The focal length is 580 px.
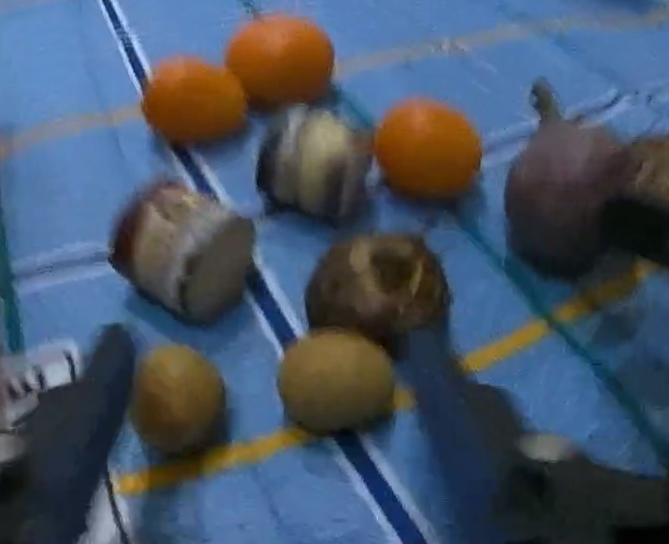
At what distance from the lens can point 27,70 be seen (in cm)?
25.0

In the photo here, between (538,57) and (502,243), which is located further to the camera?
(538,57)

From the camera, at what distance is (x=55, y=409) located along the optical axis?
86 mm

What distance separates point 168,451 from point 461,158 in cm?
13.4

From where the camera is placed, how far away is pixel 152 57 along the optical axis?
10.27 inches

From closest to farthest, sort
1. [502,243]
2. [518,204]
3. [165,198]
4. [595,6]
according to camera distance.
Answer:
[165,198] → [518,204] → [502,243] → [595,6]

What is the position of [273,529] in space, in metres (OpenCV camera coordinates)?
(-0.013, 0.062, 0.128)

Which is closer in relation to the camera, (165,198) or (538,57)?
(165,198)

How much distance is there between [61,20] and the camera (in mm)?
287

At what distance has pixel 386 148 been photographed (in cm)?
19.6

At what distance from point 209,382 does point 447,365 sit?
59 millimetres

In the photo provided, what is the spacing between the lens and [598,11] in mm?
345

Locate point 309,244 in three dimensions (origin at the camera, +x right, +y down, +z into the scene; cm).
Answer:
(-0.8, -0.9, 18.9)

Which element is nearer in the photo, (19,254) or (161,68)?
(19,254)

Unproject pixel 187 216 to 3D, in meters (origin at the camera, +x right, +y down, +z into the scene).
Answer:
(-0.039, -0.015, 0.150)

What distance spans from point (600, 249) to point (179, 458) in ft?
0.455

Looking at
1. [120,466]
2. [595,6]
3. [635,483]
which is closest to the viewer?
[635,483]

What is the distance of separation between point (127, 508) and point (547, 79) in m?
0.263

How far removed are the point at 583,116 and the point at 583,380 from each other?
14.2 cm

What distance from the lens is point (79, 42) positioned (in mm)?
269

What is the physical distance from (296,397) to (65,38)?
25.1cm

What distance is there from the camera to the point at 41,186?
0.197 meters

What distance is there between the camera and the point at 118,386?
10.3 centimetres
